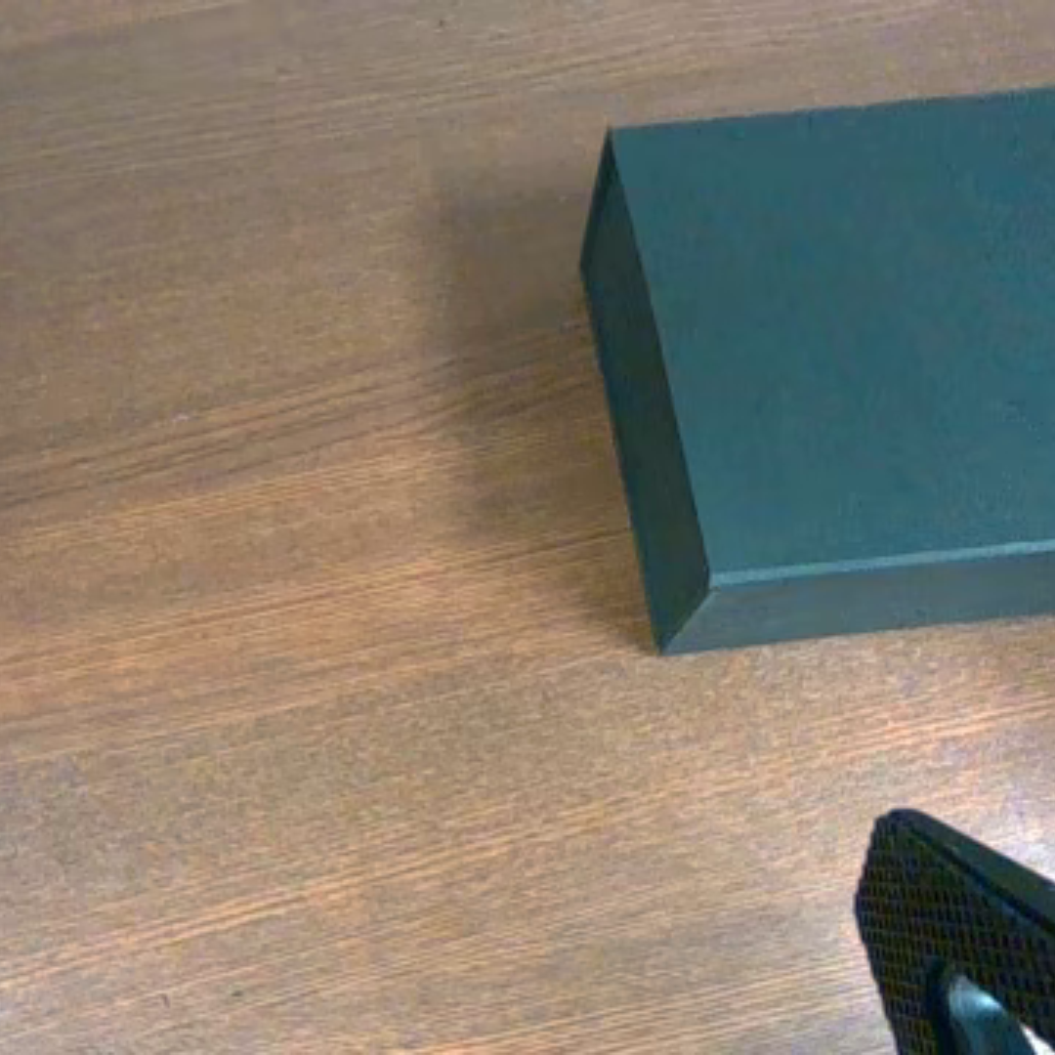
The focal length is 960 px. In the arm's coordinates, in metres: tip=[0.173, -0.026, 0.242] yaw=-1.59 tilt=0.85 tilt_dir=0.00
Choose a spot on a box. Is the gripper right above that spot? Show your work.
Box: at (959, 414)
Spot straight below the gripper: (434, 910)
Error right in the image: about 0.170 m
Error up in the image: about 0.147 m
Image right, in the arm's axes = (cos(yaw), sin(yaw)) = (cos(-1.59), sin(-1.59)) = (-0.019, -1.000)
Image up, in the arm's axes = (-sin(yaw), cos(yaw)) = (1.000, -0.019)
Move = error right * image right + error up * image up = 0.170 * (-0.019, -1.000) + 0.147 * (1.000, -0.019) = (0.144, -0.173) m
Target = tip + move = (0.173, -0.026) + (0.144, -0.173) = (0.317, -0.199) m
Length of the move = sqrt(0.144^2 + (-0.173)^2) = 0.225 m
Lined up (within 0.02 m)? 0.225 >= 0.02, so no
